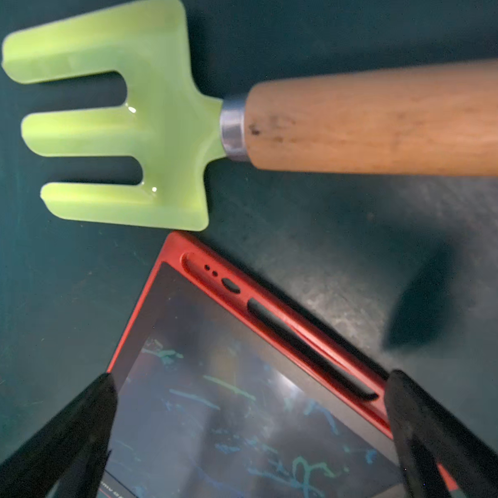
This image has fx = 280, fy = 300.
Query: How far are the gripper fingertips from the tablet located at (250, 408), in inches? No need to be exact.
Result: The straight-line distance between the gripper tips and the tablet located at (250, 408) is 2 in.
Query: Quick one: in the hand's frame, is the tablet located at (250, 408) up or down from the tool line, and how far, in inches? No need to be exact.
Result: The TCP, moving up or down in the gripper frame to center on the tablet located at (250, 408), needs to go 2 in down.
